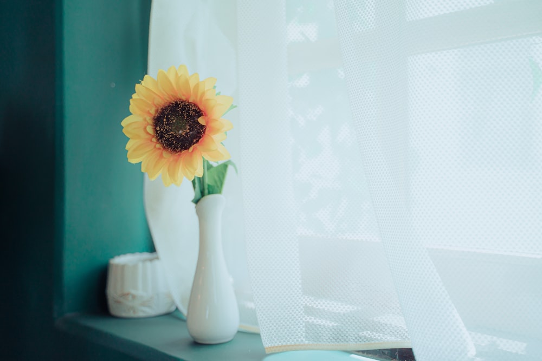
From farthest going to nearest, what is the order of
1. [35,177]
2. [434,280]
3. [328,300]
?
1. [35,177]
2. [328,300]
3. [434,280]

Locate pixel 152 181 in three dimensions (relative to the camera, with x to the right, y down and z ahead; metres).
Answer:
(-0.28, 0.00, 0.94)

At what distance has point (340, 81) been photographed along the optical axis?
71cm

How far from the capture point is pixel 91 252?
102 cm

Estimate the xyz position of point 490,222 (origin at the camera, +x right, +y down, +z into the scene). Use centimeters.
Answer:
(30, 6, 54)

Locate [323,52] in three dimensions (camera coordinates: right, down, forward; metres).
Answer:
(0.10, -0.23, 0.73)

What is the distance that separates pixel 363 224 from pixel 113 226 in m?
0.69

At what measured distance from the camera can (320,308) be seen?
69 cm

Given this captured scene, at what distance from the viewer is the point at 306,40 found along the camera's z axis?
2.41ft

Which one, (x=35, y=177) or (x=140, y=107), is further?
(x=35, y=177)

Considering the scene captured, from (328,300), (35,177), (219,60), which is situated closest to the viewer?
(328,300)

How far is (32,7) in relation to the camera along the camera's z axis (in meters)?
1.06

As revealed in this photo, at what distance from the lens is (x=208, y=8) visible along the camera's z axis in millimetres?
862

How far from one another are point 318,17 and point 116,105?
24.0 inches

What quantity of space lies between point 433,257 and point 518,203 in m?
0.13

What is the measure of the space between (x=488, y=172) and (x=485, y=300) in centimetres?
18

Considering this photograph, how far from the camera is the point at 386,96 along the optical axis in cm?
58

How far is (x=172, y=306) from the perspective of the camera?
1005 millimetres

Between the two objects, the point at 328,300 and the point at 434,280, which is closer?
the point at 434,280

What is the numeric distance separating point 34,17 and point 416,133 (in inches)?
40.0

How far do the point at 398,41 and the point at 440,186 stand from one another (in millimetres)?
218

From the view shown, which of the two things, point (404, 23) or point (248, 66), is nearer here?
point (404, 23)

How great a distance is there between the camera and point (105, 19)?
105 cm
